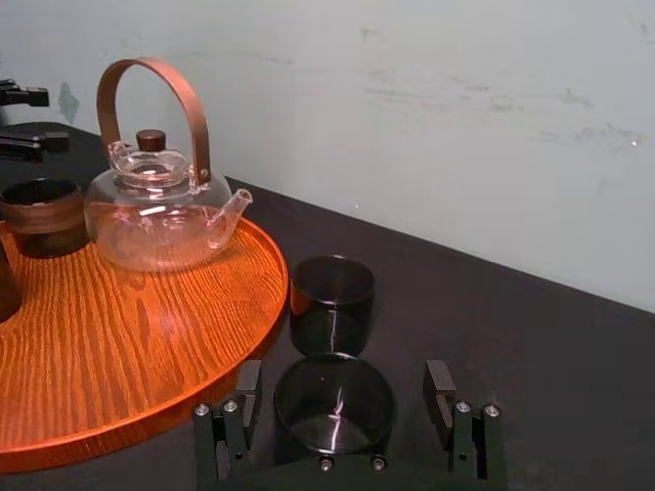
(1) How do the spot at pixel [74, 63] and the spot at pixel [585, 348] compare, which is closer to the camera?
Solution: the spot at pixel [585, 348]
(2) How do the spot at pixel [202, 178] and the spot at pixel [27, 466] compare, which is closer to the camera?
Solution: the spot at pixel [27, 466]
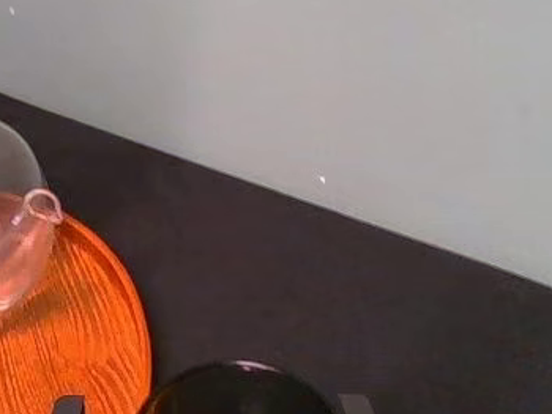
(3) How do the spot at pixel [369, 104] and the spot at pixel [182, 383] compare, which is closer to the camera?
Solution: the spot at pixel [182, 383]
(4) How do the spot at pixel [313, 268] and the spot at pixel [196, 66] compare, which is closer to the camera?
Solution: the spot at pixel [313, 268]
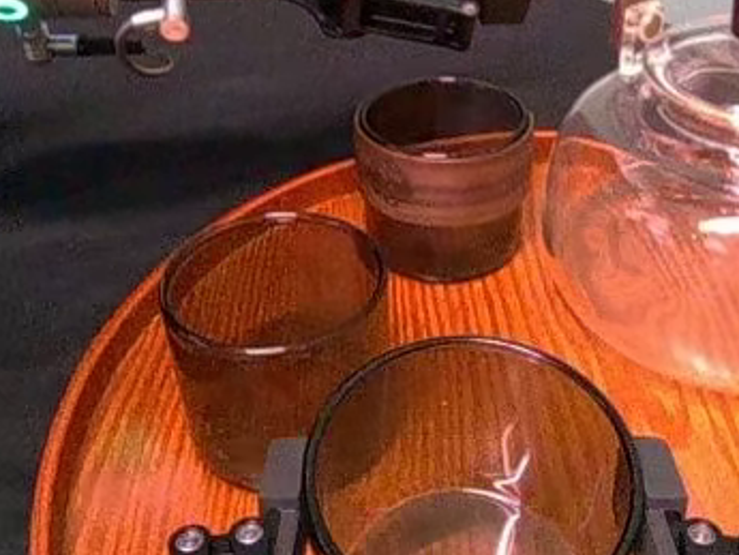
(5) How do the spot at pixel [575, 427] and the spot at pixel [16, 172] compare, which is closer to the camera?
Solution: the spot at pixel [575, 427]
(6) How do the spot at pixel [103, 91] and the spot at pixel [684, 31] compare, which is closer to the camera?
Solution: the spot at pixel [684, 31]
